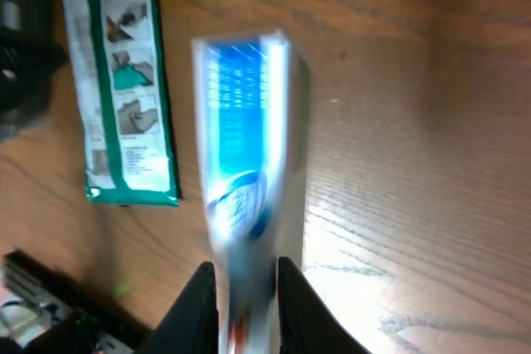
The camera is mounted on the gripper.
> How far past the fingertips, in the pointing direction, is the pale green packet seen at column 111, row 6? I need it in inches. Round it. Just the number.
12
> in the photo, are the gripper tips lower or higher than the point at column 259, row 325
higher
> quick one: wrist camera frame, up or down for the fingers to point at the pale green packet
up
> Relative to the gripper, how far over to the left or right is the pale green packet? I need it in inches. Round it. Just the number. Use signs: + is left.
5
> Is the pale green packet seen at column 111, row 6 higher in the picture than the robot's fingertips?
yes
